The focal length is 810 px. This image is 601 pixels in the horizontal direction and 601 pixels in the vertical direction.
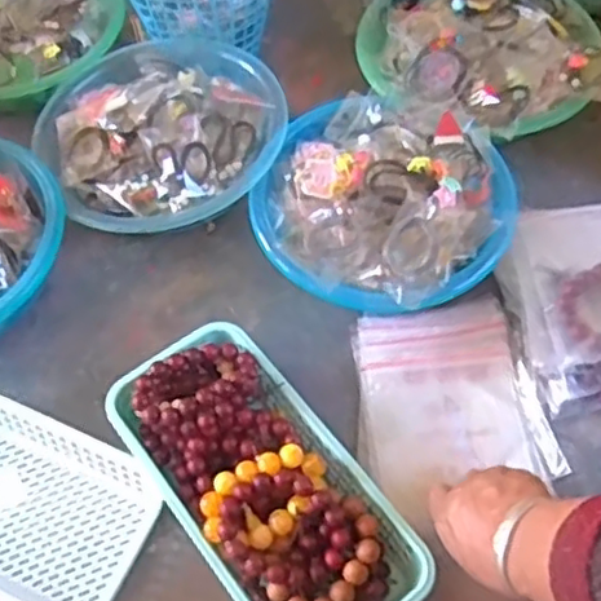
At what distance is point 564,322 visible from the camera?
631 mm

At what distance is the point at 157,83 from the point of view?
0.784 meters

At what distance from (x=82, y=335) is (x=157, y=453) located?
0.495 feet

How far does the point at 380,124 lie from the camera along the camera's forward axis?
0.739 metres

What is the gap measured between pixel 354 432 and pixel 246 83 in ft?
1.183

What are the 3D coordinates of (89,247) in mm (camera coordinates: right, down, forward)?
(-204, -52, 776)

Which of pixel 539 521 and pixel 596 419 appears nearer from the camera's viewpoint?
pixel 539 521

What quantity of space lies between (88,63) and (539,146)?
46.5 centimetres

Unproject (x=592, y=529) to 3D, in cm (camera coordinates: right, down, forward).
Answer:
(15.6, 12.2, 44.7)

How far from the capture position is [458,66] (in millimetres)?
775

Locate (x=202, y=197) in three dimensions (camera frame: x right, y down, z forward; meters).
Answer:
(-0.089, -0.093, 0.724)

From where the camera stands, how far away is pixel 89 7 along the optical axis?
0.874 meters

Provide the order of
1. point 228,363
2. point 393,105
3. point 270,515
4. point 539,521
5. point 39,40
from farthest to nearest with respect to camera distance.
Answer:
point 39,40 > point 393,105 > point 228,363 > point 270,515 > point 539,521

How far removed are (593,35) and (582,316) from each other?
1.108 ft

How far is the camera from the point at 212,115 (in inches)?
29.90

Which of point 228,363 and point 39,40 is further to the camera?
point 39,40

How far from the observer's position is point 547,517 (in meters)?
0.499

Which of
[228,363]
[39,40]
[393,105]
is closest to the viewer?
[228,363]

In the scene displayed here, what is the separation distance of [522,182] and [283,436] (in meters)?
0.386

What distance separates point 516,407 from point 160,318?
1.032 feet

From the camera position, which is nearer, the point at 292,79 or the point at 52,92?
the point at 52,92

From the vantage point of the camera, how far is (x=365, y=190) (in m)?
0.679

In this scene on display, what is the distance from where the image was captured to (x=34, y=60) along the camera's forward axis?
82.7 centimetres
